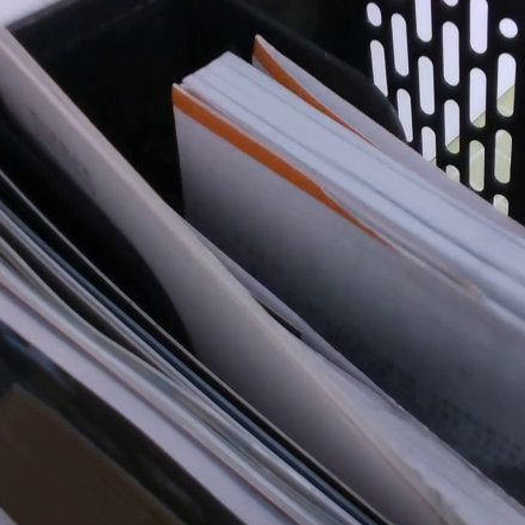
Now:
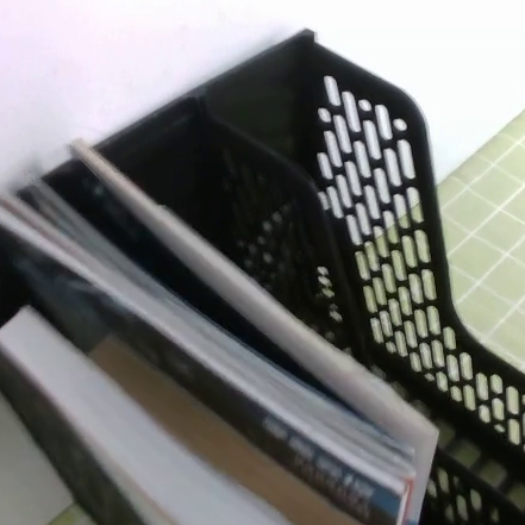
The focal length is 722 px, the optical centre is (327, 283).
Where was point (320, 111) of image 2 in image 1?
[370, 8]
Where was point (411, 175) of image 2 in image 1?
[504, 109]
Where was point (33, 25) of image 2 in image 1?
out of view
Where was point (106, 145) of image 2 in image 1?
[50, 23]
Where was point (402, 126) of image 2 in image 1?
[511, 31]
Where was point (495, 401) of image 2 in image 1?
out of view
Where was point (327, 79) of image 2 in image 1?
out of view
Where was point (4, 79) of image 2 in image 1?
out of view
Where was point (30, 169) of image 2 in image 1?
out of view
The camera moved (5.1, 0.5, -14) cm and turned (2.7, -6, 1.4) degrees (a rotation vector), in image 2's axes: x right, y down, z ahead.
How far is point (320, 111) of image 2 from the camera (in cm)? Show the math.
Match in image 1: (370, 8)
Lens distortion: small
With the camera's turn undone = (370, 8) rotated by (-2.7, 6, -1.4) degrees = (439, 42)
Shift in x = 439 - 320 = 119 px
Pixels from centre = 439 - 327 = 112 px
Depth = (focal length * move right - pixels from centre * move ahead) / shift = (722 * 5.1 - 112 * (-14)) / 119 = (3682.2 - (-1568)) / 119 = 5250.2 / 119 = 44.1 cm
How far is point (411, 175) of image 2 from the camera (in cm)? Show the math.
Match in image 1: (504, 109)
Lens distortion: small
With the camera's turn undone = (504, 109) rotated by (-2.7, 6, -1.4) degrees = (580, 134)
Shift in x = 580 - 411 = 169 px
Pixels from centre = 580 - 327 = 253 px
Depth = (focal length * move right - pixels from centre * move ahead) / shift = (722 * 5.1 - 253 * (-14)) / 169 = (3682.2 - (-3542)) / 169 = 7224.2 / 169 = 42.7 cm
